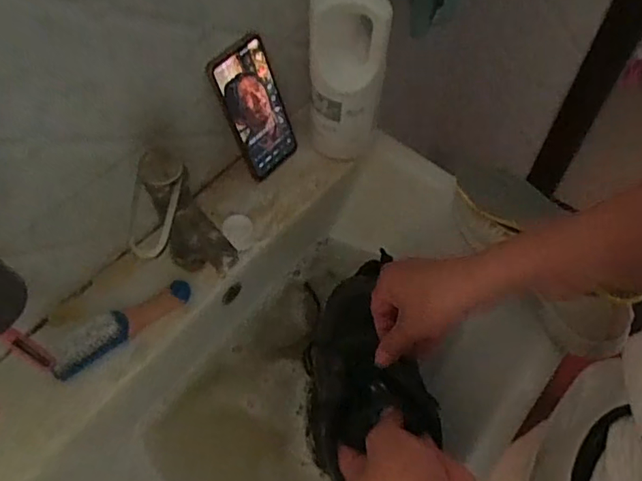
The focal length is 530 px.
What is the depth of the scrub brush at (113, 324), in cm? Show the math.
Edges: (51, 369), (188, 282)
Real size across the view: about 17.6 cm
Size in the image = sqrt((188 - 51)^2 + (369 - 282)^2) = 162 px
Distance = focal length * real size / size in the image = 530 * 17.6 / 162 = 57.6 cm
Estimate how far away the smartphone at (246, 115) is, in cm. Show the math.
Edges: (229, 46), (279, 166)
Real size across the view: about 15.4 cm
Size in the image = sqrt((279 - 229)^2 + (166 - 46)^2) = 130 px
Distance = focal length * real size / size in the image = 530 * 15.4 / 130 = 62.8 cm
